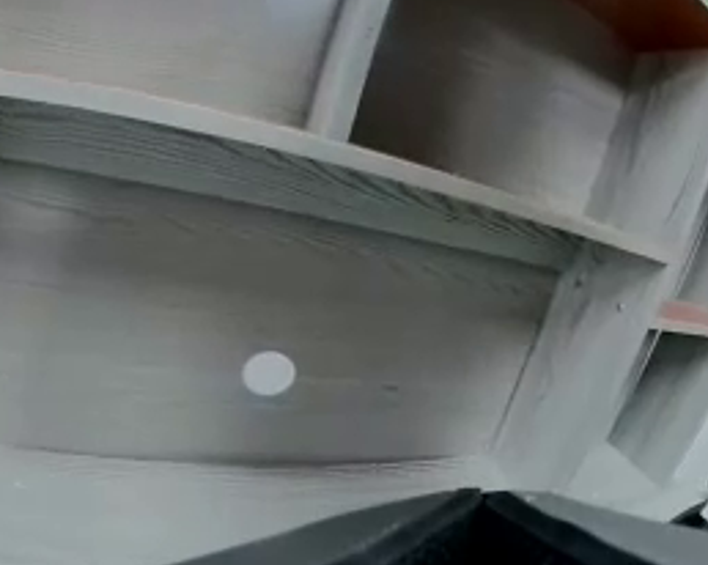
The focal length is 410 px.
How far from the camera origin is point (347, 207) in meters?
0.354

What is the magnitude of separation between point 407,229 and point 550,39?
236 mm

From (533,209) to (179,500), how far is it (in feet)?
1.342

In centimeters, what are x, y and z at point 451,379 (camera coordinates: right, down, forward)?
(11.0, 11.5, 46.7)

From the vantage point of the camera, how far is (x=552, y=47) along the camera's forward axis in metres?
0.344

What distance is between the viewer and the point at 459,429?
50.0cm

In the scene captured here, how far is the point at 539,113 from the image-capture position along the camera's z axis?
367mm

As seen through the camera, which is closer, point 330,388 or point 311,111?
point 311,111

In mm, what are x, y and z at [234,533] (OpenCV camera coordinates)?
(-120, 226, 357)

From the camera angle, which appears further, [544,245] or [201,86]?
[544,245]

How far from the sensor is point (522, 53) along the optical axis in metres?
0.343

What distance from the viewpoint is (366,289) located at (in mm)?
404

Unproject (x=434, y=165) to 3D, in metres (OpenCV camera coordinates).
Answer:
(0.071, -0.108, 0.370)

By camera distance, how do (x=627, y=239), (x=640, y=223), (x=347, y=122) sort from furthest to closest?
(x=640, y=223) > (x=627, y=239) > (x=347, y=122)

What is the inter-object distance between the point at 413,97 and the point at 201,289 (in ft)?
0.808

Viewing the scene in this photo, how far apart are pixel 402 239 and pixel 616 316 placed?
0.228 metres

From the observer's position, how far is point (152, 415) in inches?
15.97

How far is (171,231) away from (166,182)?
44 mm

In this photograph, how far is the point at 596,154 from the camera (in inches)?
15.49

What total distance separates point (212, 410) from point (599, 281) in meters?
0.421

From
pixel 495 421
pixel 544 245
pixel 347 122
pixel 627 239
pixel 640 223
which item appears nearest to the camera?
pixel 347 122

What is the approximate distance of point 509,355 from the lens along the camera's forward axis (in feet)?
1.549

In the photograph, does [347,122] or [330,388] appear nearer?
[347,122]
